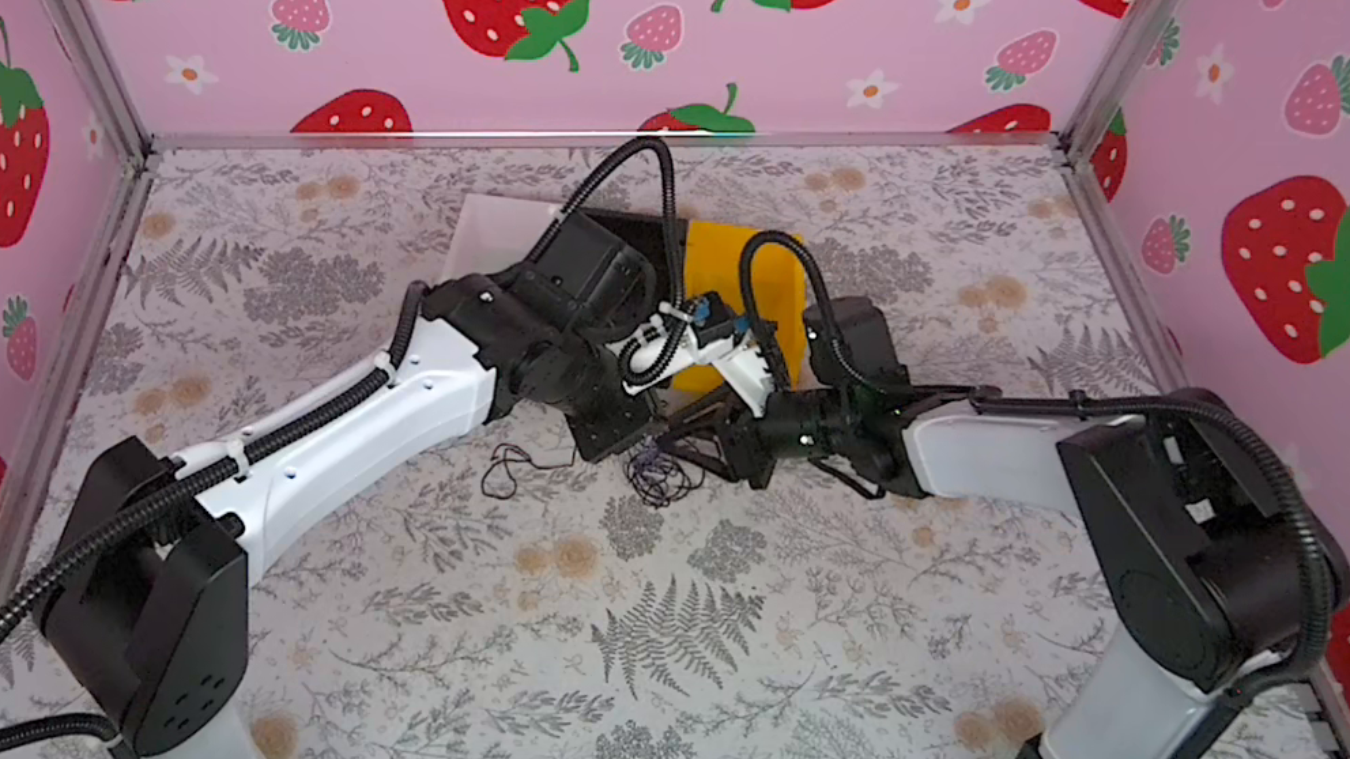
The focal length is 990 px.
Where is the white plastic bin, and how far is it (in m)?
(490, 231), 1.094 m
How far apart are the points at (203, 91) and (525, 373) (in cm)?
78.5
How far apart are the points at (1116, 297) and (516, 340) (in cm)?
81.4
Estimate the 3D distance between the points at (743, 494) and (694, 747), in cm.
22.8
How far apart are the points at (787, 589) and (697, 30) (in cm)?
61.6
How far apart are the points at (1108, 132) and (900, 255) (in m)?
0.342
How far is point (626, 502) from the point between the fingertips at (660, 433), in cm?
8.2
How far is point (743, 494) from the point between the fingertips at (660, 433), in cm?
11.2
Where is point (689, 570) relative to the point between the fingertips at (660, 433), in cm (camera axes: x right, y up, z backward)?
2.5, -12.2, 1.0
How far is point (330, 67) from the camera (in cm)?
117.9
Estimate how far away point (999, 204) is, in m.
1.176
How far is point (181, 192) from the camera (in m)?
1.185
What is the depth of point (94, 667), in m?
0.463
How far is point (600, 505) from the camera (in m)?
0.935
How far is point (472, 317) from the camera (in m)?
0.600
